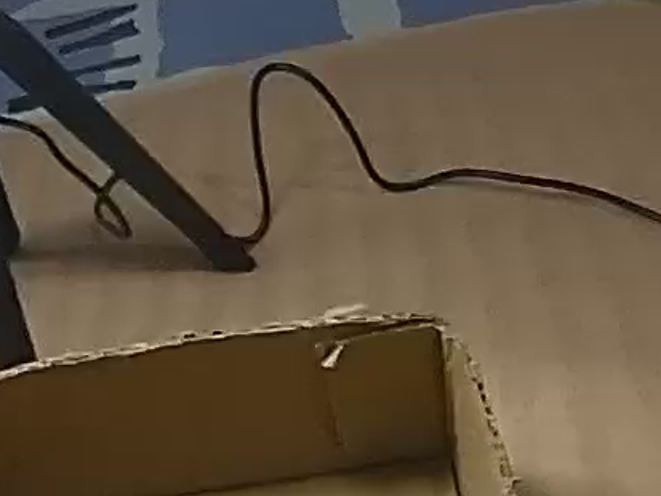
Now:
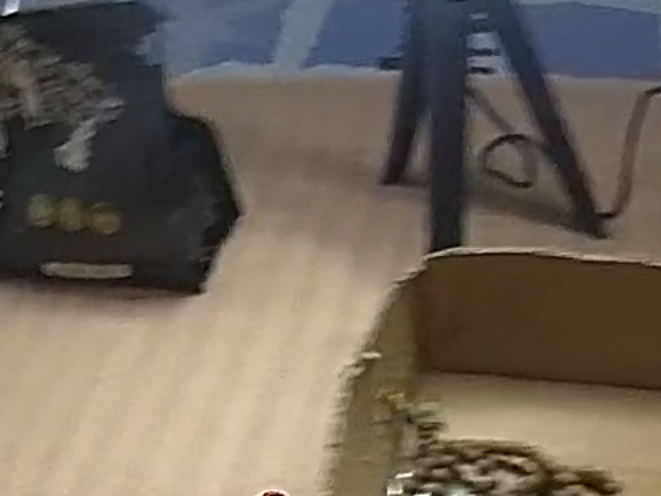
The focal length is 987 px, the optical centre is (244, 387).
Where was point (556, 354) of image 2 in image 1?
[151, 469]
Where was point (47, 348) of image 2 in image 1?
out of view
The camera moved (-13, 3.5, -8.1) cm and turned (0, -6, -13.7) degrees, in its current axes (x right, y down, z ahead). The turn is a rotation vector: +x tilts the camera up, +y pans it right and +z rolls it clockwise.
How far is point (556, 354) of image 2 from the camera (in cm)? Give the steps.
In image 1: (151, 469)
Lens distortion: too large to triangulate
Depth ≈ 38.8 cm
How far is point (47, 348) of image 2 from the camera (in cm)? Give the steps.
In image 1: out of view, so can't triangulate
Depth ≈ 47.0 cm
